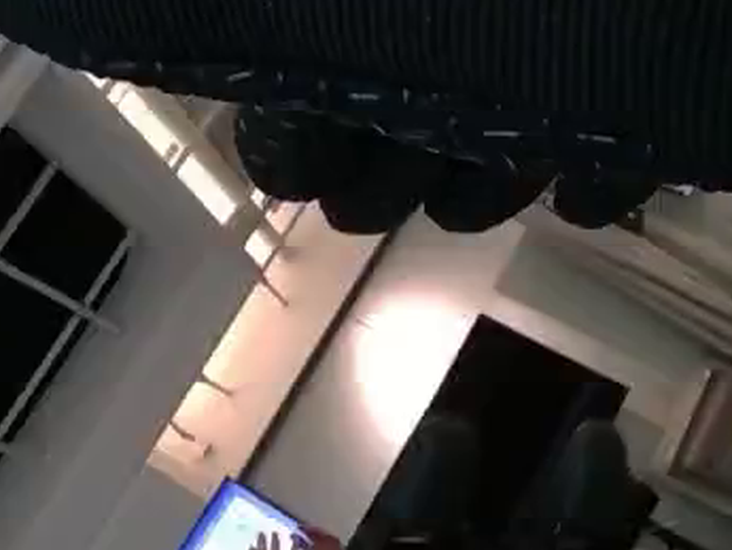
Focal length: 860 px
Can you measure the spot at <529, 94> to the spot at <635, 15> in inches? Just the number.

0.4

How far is it from the spot at <612, 52> over to the spot at <351, 43> in inches? Just the number.

0.8

Is distance camera to the spot at <503, 47> smaller than 4 inches?

yes

Kindly provide the distance between the spot at <172, 9> and the spot at <512, 26>. (in inches) Just the number.

1.2

